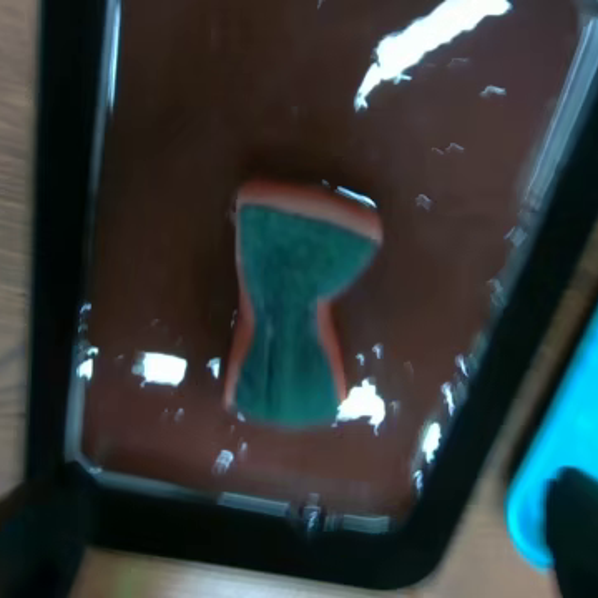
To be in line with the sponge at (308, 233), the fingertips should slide 4 millimetres left.
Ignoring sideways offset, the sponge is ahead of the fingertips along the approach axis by 111 millimetres.
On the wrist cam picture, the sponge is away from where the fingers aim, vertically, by 9 millimetres up.
